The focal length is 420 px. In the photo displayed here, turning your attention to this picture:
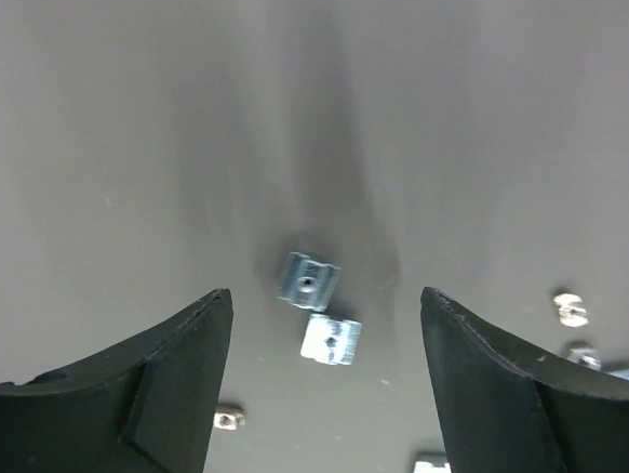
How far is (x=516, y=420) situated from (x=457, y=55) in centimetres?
12.4

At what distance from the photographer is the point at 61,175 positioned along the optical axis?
0.524 ft

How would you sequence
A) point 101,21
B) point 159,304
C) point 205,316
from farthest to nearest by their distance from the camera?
point 159,304 > point 101,21 > point 205,316

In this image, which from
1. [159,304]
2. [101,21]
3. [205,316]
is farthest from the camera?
[159,304]

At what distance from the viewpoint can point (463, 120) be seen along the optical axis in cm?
15.4

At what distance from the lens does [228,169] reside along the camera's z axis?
0.522 ft

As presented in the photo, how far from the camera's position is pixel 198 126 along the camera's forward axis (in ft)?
0.509

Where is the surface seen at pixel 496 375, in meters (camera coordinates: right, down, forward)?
(0.035, 0.027, 0.080)

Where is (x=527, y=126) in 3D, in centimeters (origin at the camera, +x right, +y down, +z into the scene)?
(7.9, -4.1, 15.5)

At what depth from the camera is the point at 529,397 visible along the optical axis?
67 mm

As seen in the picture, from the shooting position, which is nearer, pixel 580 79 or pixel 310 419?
pixel 580 79

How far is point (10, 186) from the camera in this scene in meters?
0.161

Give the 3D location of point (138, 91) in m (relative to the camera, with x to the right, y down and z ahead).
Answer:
(-0.063, -0.052, 0.152)

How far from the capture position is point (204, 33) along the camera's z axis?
0.484ft

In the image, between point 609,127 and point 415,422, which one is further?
point 415,422

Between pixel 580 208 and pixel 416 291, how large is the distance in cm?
7.2

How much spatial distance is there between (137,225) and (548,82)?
0.532 feet

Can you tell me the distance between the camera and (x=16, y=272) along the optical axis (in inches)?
6.65

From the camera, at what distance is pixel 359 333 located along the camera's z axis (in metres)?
0.176

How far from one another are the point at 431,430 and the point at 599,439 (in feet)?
0.497

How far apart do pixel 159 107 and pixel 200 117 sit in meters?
0.015

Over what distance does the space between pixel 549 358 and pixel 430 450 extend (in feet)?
0.424

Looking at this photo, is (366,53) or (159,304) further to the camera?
(159,304)
